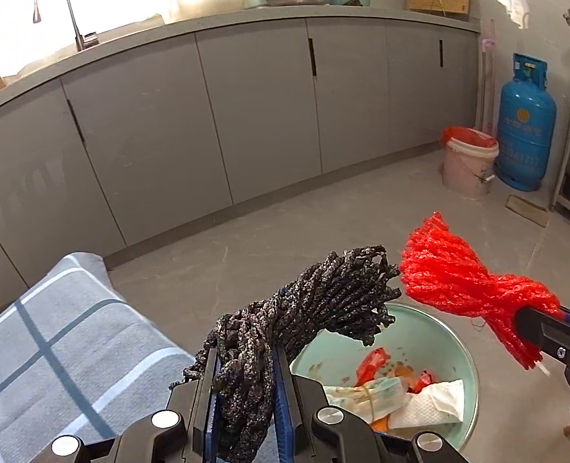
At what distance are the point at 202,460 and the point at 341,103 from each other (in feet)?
4.423

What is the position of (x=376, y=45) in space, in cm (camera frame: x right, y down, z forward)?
(40.1, -78.3, 118.7)

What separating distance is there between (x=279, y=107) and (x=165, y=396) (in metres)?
1.086

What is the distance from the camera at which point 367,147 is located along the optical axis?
143.9 centimetres

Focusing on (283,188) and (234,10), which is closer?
(234,10)

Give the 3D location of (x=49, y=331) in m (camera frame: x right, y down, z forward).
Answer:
(-0.244, 0.099, 0.267)

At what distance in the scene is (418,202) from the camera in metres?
1.305

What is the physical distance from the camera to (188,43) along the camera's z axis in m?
0.868

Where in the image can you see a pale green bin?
(453, 344)

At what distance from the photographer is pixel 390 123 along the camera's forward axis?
143.1cm

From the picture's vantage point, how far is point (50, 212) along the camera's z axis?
878mm

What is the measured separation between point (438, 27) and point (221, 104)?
3.882 feet

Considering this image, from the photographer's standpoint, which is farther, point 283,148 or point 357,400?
point 283,148

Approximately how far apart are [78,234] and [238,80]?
752 millimetres

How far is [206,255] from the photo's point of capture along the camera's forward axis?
1.132 metres

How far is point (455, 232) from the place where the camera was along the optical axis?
1.136 meters

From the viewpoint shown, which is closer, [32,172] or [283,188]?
[32,172]

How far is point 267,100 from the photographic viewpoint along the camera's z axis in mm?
1100
